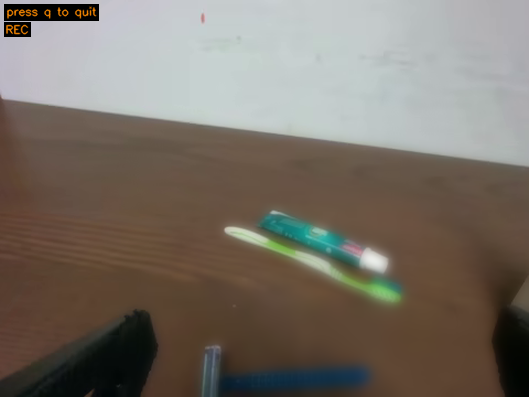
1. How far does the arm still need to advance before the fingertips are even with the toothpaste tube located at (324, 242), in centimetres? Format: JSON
{"value_cm": 23.2}
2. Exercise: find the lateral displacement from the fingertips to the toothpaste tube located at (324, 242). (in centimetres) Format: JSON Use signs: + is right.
{"right_cm": 0.9}
